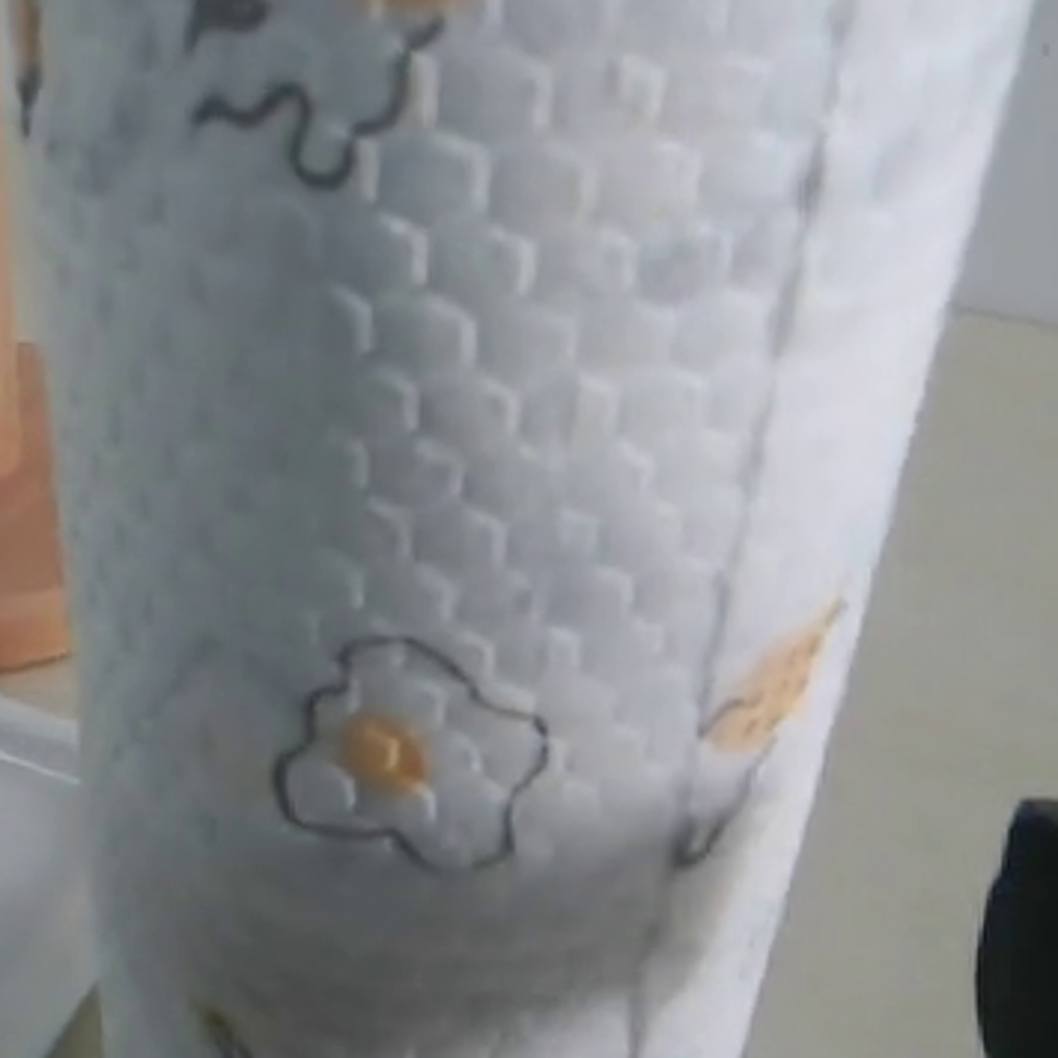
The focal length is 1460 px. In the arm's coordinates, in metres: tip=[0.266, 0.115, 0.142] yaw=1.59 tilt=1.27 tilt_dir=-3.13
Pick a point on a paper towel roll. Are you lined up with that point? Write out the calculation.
Paper towel roll: pixel (502, 207)
Spot straight below the gripper: (405, 954)
Gap right in the image ≈ 0.003 m
Gap up in the image ≈ 0.007 m
Image right, in the arm's axes = (cos(yaw), sin(yaw)) = (cos(1.59), sin(1.59)) = (-0.019, 1.000)
Image up, in the arm's axes = (-sin(yaw), cos(yaw)) = (-1.000, -0.019)
Move = gap right × image right + gap up × image up = 0.003 × (-0.019, 1.000) + 0.007 × (-1.000, -0.019) = (-0.007, 0.003) m
Target = tip + move = (0.266, 0.115) + (-0.007, 0.003) = (0.259, 0.118) m
Length of the move = √((-0.007)² + 0.003²) = 0.008 m
Lined up (within 0.02 m)? 0.008 < 0.02, so yes
